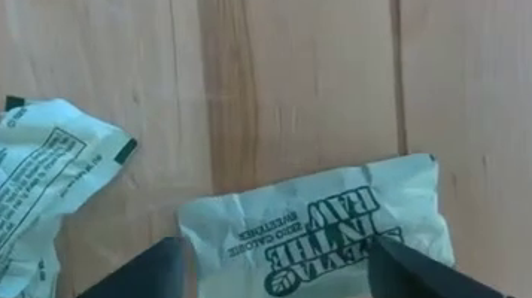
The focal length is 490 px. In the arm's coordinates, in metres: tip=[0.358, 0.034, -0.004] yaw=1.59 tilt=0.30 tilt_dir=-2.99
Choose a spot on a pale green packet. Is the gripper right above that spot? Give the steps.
Pale green packet: at (279, 236)
Spot straight below the gripper: (287, 264)
Offset right in the picture ≈ -0.002 m
Offset up in the picture ≈ 0.006 m
Picture right, in the arm's axes = (cos(yaw), sin(yaw)) = (cos(1.59), sin(1.59)) = (-0.019, 1.000)
Picture up, in the arm's axes = (-sin(yaw), cos(yaw)) = (-1.000, -0.019)
Move = offset right × picture right + offset up × picture up = -0.002 × (-0.019, 1.000) + 0.006 × (-1.000, -0.019) = (-0.006, -0.002) m
Target = tip + move = (0.358, 0.034) + (-0.006, -0.002) = (0.352, 0.032) m
Length of the move = √((-0.006)² + (-0.002)²) = 0.006 m
Lined up (within 0.02 m)? 0.006 < 0.02, so yes
